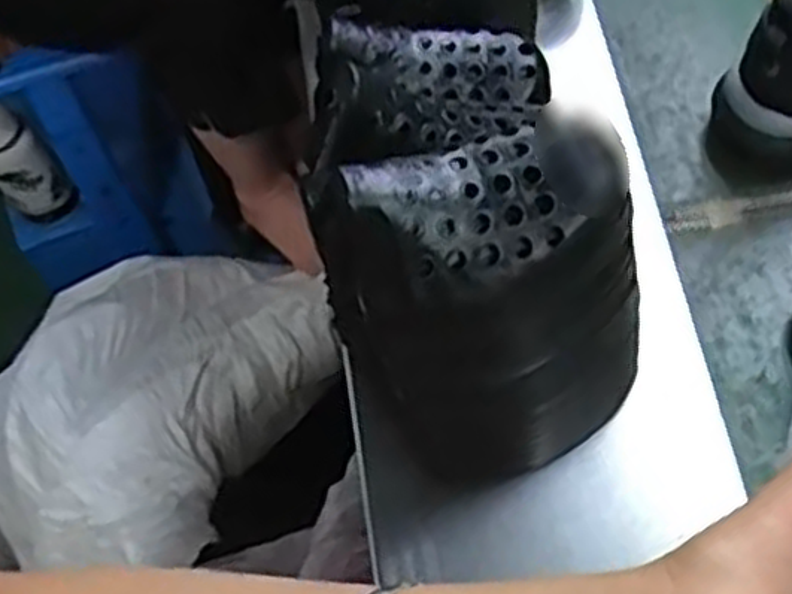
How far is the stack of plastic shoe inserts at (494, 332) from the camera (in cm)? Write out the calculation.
Edge pixels: (539, 112), (539, 469)
Real size ~ 19.8 cm
Size in the image = 469 - 112 = 357 px
Focal length ~ 970 px
Depth = focal length * real size / size in the image = 970 * 19.8 / 357 = 53.8 cm
